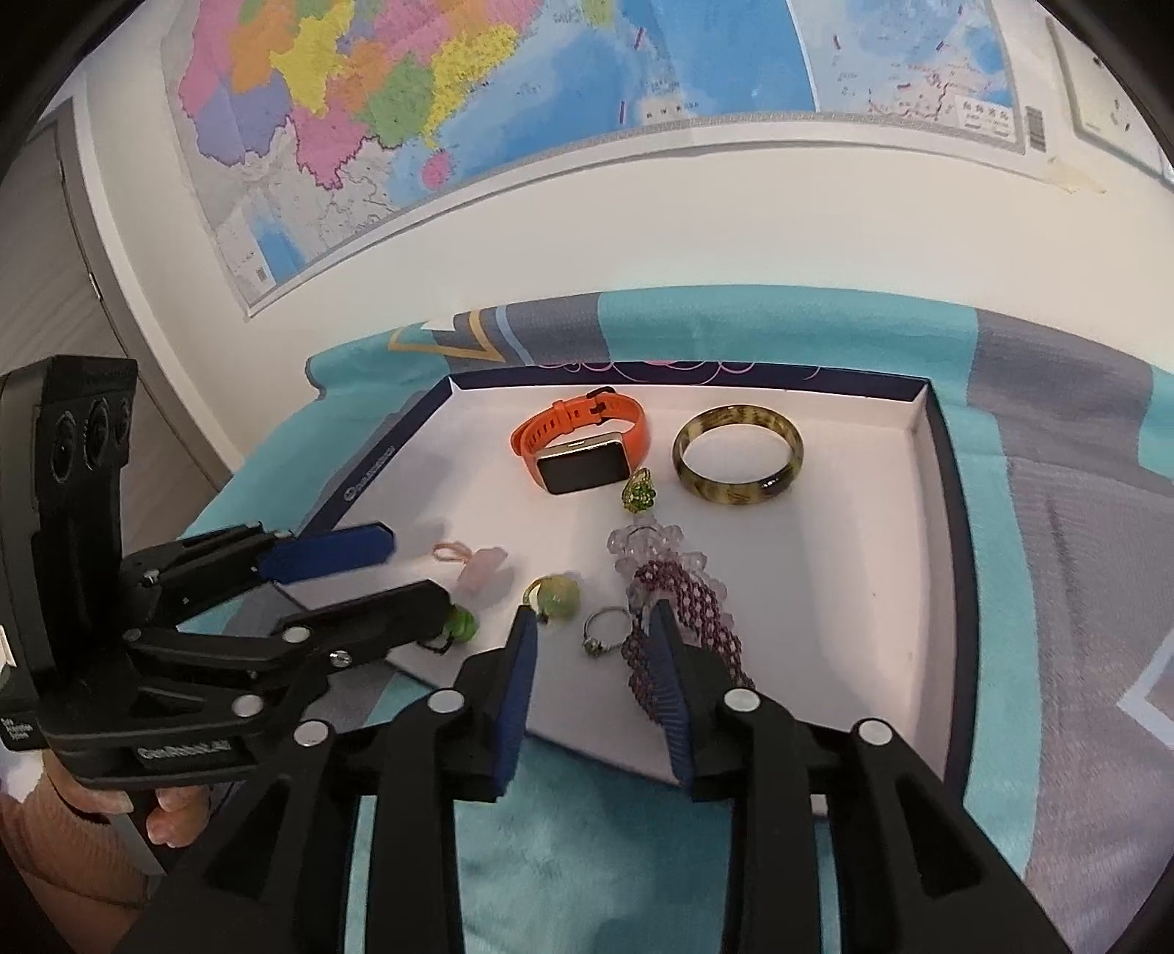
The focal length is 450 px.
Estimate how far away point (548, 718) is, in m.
0.143
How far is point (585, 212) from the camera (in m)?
0.261
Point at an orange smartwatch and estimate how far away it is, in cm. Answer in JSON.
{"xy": [605, 459], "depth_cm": 20.4}
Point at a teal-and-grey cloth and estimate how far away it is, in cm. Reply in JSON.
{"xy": [593, 859], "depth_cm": 10.5}
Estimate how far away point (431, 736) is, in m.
0.066
